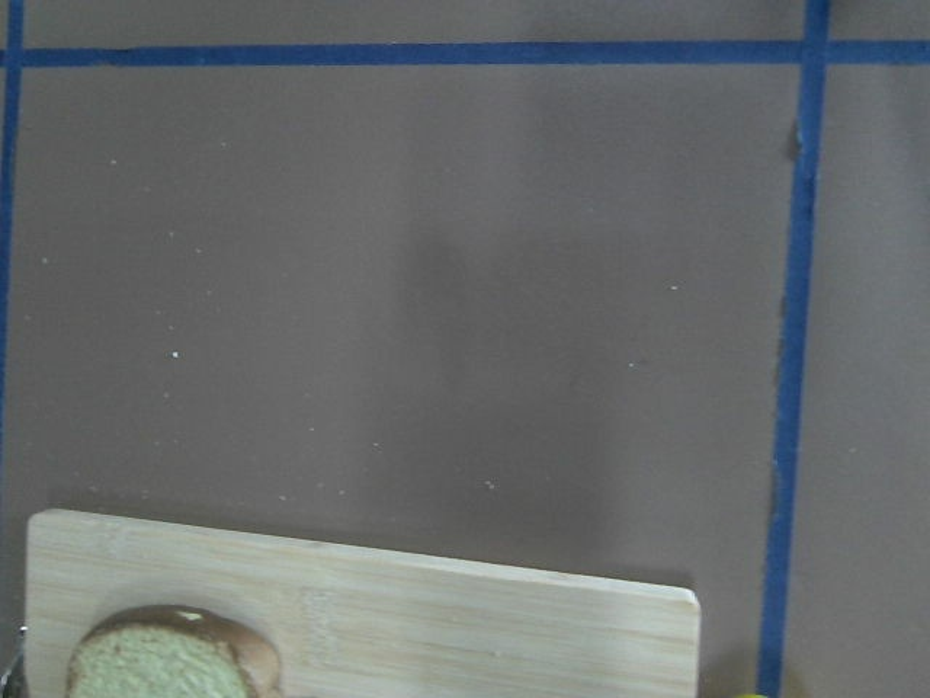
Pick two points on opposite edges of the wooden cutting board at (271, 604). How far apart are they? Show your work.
Real span ≈ 33.8 cm
Edge pixels: (26, 604), (696, 604)
Apparent span = 696 - 26 = 670 px
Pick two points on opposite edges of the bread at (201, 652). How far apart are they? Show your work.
Real span ≈ 10.0 cm
Edge pixels: (74, 652), (275, 652)
Apparent span = 275 - 74 = 201 px
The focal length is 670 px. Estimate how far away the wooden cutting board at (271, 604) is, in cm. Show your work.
Depth = focal length · real span / apparent span = 670 · 33.8 / 670 = 33.8 cm
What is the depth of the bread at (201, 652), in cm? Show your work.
Depth = focal length · real span / apparent span = 670 · 10.0 / 201 = 33.3 cm
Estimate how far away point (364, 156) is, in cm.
32.8
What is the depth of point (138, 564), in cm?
34.0
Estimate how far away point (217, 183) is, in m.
0.343
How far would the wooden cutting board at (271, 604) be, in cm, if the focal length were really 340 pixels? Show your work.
Depth = focal length · real span / apparent span = 340 · 33.8 / 670 = 17.2 cm
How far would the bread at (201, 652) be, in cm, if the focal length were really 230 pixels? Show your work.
Depth = focal length · real span / apparent span = 230 · 10.0 / 201 = 11.4 cm
